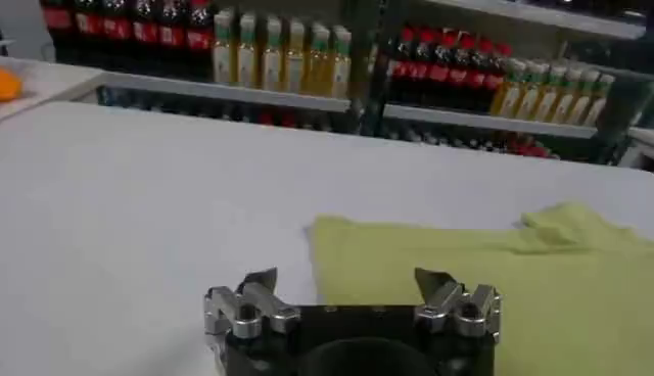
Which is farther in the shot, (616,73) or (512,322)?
(616,73)

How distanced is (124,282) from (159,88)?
877 millimetres

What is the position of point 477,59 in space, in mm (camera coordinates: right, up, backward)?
(503, 446, -1126)

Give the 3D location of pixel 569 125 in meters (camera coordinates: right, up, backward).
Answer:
(0.914, 0.254, -1.264)

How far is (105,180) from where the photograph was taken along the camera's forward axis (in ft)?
1.229

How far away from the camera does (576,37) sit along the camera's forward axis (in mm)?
1432

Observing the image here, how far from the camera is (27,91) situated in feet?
1.866

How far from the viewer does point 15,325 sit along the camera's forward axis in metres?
0.217

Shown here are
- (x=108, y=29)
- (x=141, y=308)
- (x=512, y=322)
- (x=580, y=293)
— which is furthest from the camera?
(x=108, y=29)

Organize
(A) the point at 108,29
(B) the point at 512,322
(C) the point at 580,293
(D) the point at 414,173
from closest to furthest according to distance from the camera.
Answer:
(B) the point at 512,322, (C) the point at 580,293, (D) the point at 414,173, (A) the point at 108,29

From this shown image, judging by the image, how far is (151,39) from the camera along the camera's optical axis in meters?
0.943

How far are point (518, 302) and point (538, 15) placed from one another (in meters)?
1.132

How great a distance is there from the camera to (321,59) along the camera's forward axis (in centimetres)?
105.2

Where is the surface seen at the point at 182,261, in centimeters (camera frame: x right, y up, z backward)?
(-12.5, -5.9, -28.8)

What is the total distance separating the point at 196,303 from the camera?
0.253 meters

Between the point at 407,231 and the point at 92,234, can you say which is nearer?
the point at 92,234

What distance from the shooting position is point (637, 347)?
0.924 ft

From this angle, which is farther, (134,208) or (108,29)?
(108,29)

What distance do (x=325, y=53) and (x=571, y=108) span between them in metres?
0.952

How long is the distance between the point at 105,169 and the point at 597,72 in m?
1.548

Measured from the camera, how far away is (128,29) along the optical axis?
924mm

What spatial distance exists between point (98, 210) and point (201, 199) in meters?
0.097

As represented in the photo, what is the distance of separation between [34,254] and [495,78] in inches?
50.33
